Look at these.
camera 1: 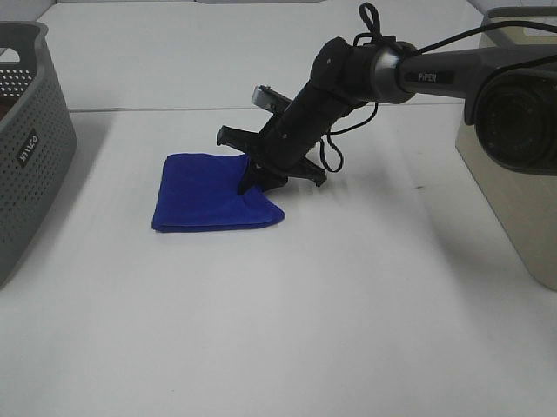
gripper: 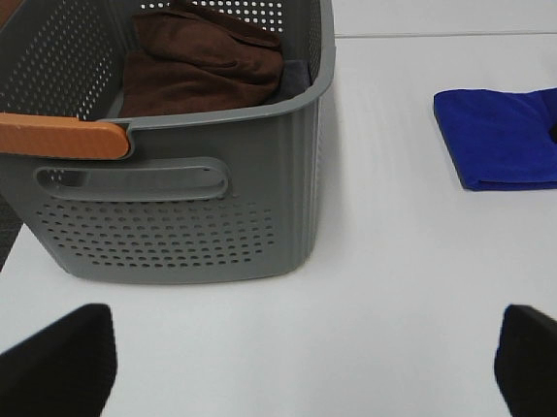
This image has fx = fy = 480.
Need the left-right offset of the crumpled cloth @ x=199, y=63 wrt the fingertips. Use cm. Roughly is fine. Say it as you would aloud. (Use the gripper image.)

Eleven centimetres left.

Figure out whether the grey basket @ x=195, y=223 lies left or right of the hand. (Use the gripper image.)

Left.

